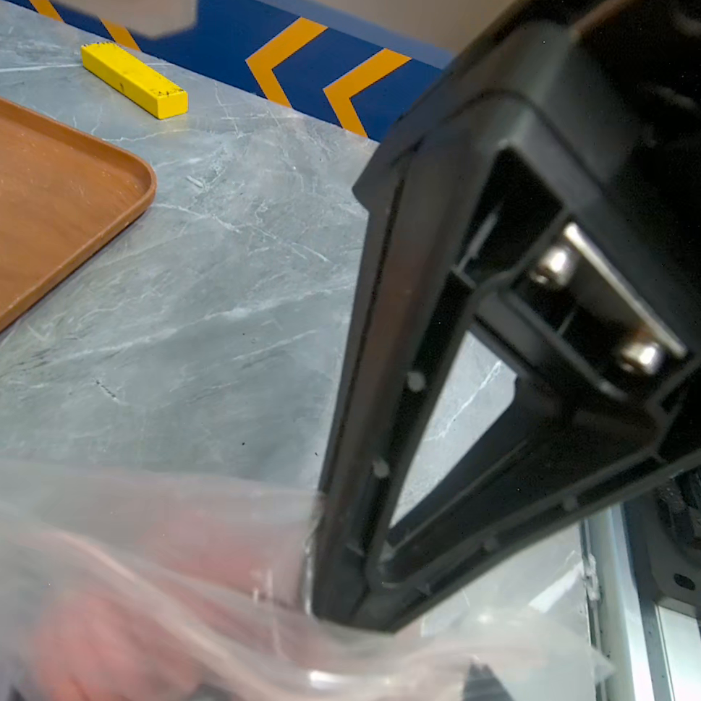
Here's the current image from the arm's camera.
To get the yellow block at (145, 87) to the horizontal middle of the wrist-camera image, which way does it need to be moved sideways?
right

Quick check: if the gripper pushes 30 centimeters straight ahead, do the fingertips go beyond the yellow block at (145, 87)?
No.

